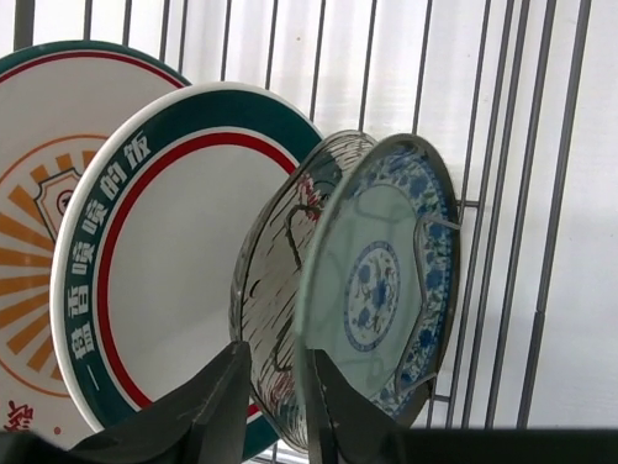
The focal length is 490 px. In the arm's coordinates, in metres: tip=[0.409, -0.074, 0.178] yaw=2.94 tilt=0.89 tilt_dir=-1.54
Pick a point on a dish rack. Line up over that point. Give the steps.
Dish rack: at (501, 89)
Spot straight below the gripper: (357, 320)
Offset right in the picture ≈ 0.083 m
Offset up in the picture ≈ 0.135 m
Picture right, in the arm's axes = (cos(yaw), sin(yaw)) = (cos(2.94), sin(2.94)) = (-0.980, 0.200)
Picture up, in the arm's axes = (-sin(yaw), cos(yaw)) = (-0.200, -0.980)
Move = offset right * picture right + offset up * picture up = 0.083 * (-0.980, 0.200) + 0.135 * (-0.200, -0.980) = (-0.108, -0.116) m
Goal = tip + move = (0.409, -0.074) + (-0.108, -0.116) = (0.301, -0.190) m
Length of the move = sqrt((-0.108)^2 + (-0.116)^2) = 0.158 m
Lined up before moving (within 0.02 m)? 0.158 >= 0.02, so no
